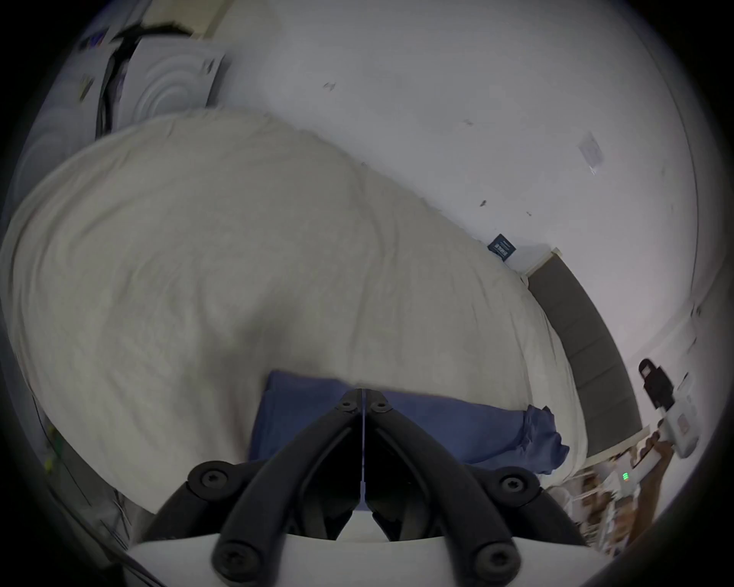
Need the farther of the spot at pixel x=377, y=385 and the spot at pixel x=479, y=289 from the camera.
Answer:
The spot at pixel x=479, y=289
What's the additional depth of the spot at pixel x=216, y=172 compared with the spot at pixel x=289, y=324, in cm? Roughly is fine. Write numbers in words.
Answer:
Eight centimetres
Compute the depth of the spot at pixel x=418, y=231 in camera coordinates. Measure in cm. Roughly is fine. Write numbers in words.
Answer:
Sixty centimetres
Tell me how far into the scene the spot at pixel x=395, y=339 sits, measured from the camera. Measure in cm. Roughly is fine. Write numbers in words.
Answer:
Thirty centimetres
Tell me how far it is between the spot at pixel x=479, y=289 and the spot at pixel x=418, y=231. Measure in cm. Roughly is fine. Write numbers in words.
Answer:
Twenty-five centimetres
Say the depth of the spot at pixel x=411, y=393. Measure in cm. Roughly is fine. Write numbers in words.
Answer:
Twenty-six centimetres
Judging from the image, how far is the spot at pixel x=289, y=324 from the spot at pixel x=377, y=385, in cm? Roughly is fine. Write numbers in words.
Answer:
Twelve centimetres
